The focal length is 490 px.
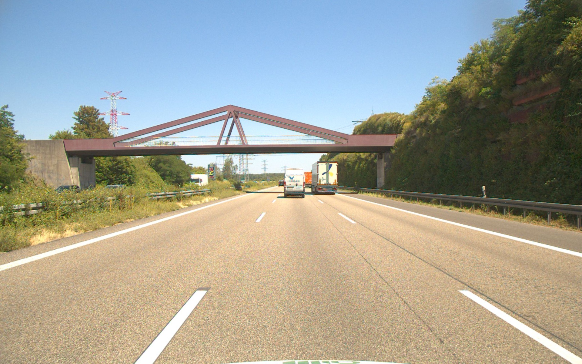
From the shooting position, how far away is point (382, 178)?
69197 millimetres

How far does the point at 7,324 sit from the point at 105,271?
3140 mm

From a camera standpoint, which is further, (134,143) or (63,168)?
(134,143)

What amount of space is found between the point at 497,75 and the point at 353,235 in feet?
77.1

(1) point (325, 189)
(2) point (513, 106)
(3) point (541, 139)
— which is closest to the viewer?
(3) point (541, 139)

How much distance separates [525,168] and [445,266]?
20.5 meters

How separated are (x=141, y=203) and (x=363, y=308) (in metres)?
19.7

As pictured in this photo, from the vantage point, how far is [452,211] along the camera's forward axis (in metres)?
25.6

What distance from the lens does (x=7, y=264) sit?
9.03 meters

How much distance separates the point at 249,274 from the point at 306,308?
239cm

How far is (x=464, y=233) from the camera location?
14946 millimetres

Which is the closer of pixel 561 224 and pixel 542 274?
pixel 542 274

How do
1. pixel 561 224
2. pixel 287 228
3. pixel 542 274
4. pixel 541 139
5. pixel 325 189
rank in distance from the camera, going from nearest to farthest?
pixel 542 274 < pixel 287 228 < pixel 561 224 < pixel 541 139 < pixel 325 189

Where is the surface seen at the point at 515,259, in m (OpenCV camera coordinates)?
(4.46, 1.55, 9.91)

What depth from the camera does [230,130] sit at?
2889 inches

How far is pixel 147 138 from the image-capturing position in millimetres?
73285

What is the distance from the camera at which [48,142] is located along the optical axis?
6645cm

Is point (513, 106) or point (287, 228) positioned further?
point (513, 106)

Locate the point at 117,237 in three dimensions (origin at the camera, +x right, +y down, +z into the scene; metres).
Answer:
(-4.87, 1.52, 13.38)

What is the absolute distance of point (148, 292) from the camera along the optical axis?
6730 mm

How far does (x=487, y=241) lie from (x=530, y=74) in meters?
19.9

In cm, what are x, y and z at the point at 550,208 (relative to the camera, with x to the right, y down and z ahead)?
(972, 108, 1863)

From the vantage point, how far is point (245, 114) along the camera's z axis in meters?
73.4
